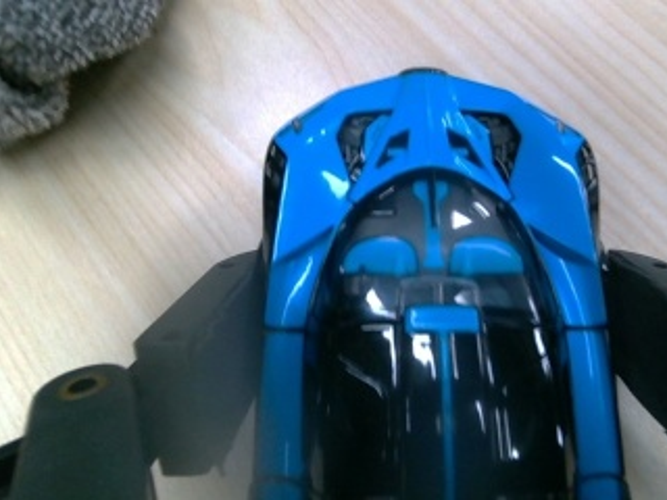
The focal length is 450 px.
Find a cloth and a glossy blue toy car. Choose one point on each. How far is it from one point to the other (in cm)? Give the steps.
Cloth: pixel (28, 40), depth ≈ 9.6 cm
Glossy blue toy car: pixel (438, 394), depth ≈ 6.7 cm
Gap in the image plane ≈ 10.8 cm
Depth gap = 9.6 − 6.7 = 2.9 cm
Straight-line distance = √(gap in the image plane² + depth gap²) = √(10.8² + 2.9²) = 11.2 cm
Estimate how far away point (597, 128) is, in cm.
11.9
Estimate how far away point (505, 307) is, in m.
0.073
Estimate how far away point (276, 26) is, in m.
0.130
